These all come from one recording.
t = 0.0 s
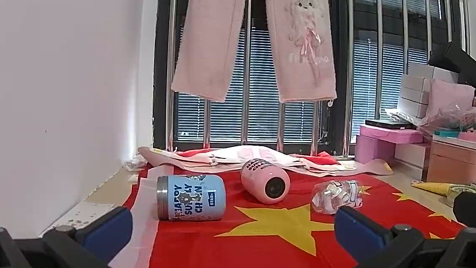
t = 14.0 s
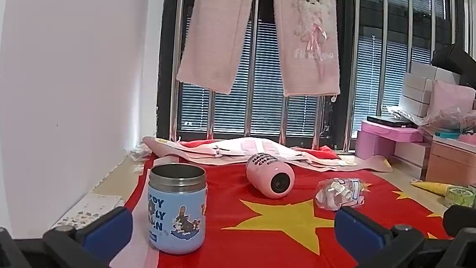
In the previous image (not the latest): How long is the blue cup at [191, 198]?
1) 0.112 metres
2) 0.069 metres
1) 0.112 metres
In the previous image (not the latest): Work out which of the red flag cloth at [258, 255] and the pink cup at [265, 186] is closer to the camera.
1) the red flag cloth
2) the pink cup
1) the red flag cloth
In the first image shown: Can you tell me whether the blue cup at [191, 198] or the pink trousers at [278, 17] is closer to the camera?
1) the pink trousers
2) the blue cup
2) the blue cup
